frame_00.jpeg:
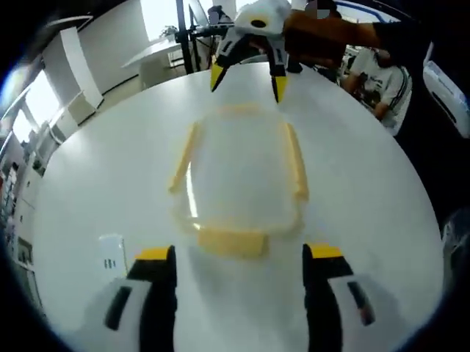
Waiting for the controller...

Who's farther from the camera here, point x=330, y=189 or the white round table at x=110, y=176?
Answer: Of point x=330, y=189 and the white round table at x=110, y=176, the one with the larger depth is the white round table at x=110, y=176.
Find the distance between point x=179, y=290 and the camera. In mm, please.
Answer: The picture puts point x=179, y=290 at a depth of 119 mm.
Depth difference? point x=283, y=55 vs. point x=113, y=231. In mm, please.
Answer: Seen from the camera, point x=283, y=55 lies further off than point x=113, y=231 by about 49 mm.
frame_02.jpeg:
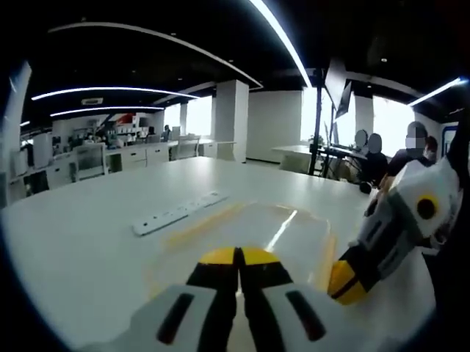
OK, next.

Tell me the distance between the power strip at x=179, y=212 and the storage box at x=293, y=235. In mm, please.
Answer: The segment joining the power strip at x=179, y=212 and the storage box at x=293, y=235 has a length of 254 mm.
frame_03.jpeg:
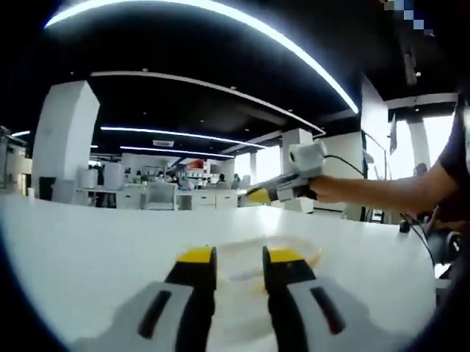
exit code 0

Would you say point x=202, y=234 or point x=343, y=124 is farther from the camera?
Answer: Between point x=202, y=234 and point x=343, y=124, the one lying at greater depth is point x=343, y=124.
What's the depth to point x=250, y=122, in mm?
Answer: Point x=250, y=122 is at a depth of 4482 mm.
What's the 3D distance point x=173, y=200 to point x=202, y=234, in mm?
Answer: The distance of point x=173, y=200 from point x=202, y=234 is about 1779 mm.
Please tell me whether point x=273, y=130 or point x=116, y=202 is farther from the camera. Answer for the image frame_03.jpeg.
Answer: Comparing point x=116, y=202 and point x=273, y=130, the more distant object is point x=273, y=130.
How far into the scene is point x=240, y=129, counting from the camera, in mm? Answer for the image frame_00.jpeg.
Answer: Point x=240, y=129 appears at a camera distance of 238 mm.
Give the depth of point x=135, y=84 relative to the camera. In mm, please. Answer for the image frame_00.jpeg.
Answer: The depth of point x=135, y=84 is 2590 mm.
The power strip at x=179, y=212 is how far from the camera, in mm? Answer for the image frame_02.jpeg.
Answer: Along the camera's viewing axis, the power strip at x=179, y=212 is 336 mm out.
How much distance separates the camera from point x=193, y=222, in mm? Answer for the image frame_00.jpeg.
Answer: Point x=193, y=222 sits 161 mm from the camera.
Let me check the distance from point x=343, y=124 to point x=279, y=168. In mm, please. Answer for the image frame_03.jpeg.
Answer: Taking depth into account, point x=343, y=124 and point x=279, y=168 are 2993 mm apart.
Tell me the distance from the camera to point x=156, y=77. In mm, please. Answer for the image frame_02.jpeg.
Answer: The picture puts point x=156, y=77 at a depth of 3464 mm.
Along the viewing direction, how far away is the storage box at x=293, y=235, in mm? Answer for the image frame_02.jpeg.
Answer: The depth of the storage box at x=293, y=235 is 273 mm.
